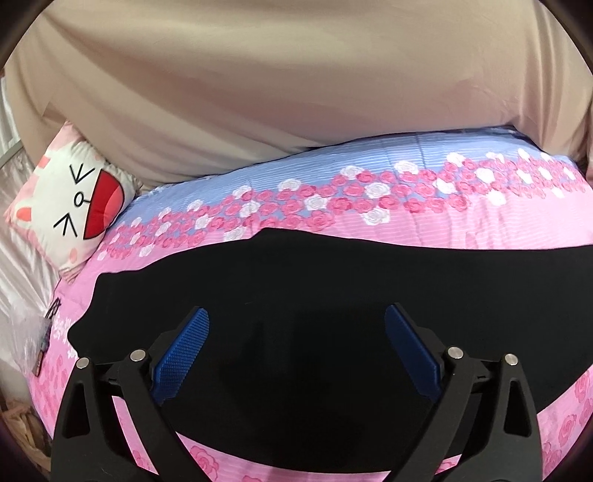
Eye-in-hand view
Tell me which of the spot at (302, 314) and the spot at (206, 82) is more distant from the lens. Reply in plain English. The spot at (206, 82) is further.
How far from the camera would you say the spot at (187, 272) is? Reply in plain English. The camera is 9.8 in from the spot at (187, 272).
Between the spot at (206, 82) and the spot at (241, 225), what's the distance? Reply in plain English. Looks like 8.8 in.
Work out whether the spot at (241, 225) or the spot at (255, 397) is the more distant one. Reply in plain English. The spot at (241, 225) is farther.
